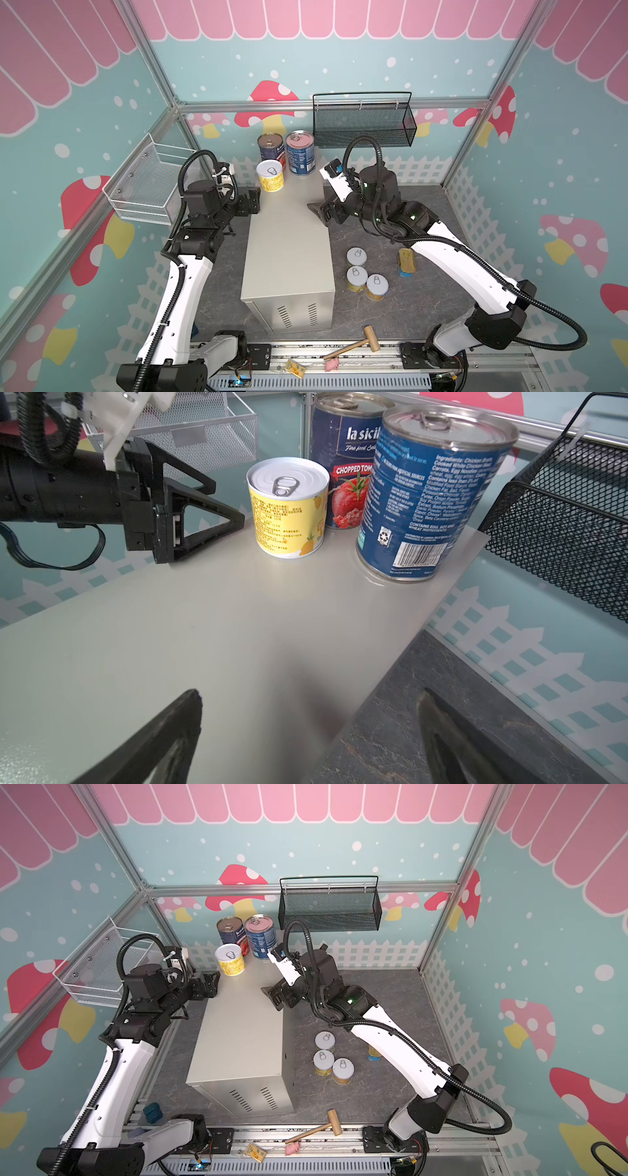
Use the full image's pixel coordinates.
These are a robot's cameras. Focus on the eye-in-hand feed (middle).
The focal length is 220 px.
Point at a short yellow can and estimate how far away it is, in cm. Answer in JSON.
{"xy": [289, 507], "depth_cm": 18.0}
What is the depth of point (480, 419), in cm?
15.8
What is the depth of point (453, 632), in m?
0.566
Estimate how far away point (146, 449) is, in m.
0.217
